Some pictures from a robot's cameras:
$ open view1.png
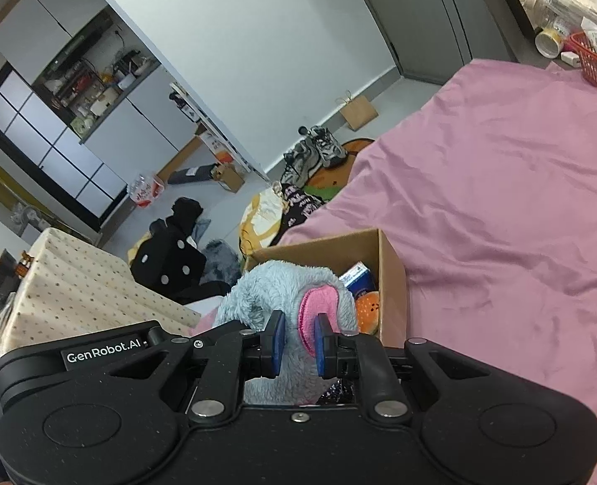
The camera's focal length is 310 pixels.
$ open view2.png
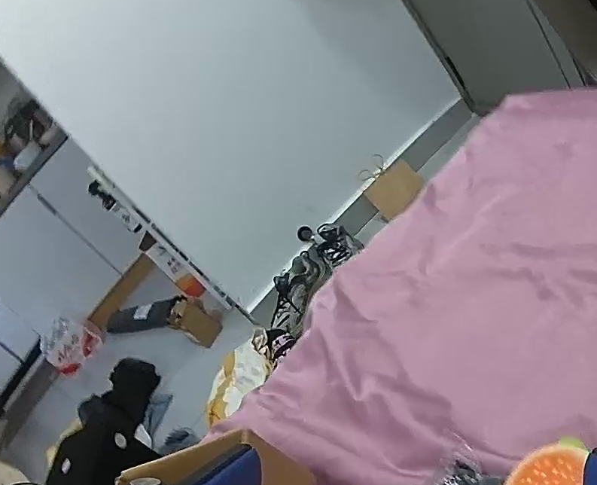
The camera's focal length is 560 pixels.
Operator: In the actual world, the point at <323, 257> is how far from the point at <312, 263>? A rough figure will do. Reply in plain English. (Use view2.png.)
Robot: roughly 4 cm
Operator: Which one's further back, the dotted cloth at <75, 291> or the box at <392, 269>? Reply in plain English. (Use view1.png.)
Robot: the dotted cloth
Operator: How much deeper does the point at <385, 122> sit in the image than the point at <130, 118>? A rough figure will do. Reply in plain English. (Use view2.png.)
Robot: Close to 26 cm.
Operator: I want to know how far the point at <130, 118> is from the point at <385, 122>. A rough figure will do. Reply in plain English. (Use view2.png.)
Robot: About 68 cm.
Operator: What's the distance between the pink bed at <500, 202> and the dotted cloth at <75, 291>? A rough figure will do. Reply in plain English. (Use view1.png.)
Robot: Looks like 71 cm.
